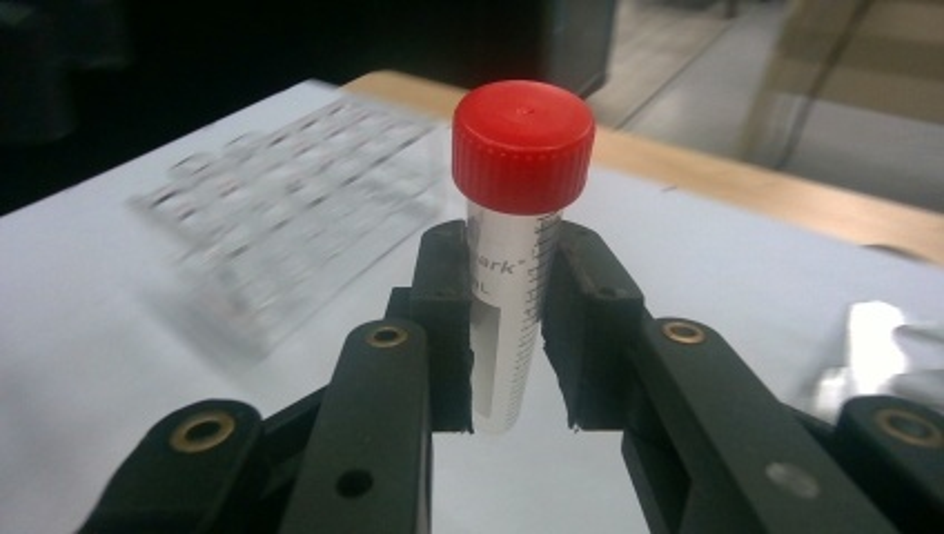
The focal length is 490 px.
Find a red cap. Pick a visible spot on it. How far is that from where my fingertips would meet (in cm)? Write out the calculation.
Where the fingertips would meet: at (509, 295), depth ~ 11.2 cm
Red cap: at (522, 123), depth ~ 6.7 cm
Forward = object depth - fingertip depth = 6.7 - 11.2 = -4.5 cm
Right of the fingertips ~ -0.2 cm
Down from the fingertips ~ -2.6 cm
Straight-line distance = sqrt(forward**2 + right**2 + down**2) = sqrt((-4.5)**2 + (-0.2)**2 + (-2.6)**2) = 5.2 cm
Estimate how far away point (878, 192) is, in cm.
148.7
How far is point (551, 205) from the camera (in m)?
0.073
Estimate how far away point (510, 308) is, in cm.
9.1
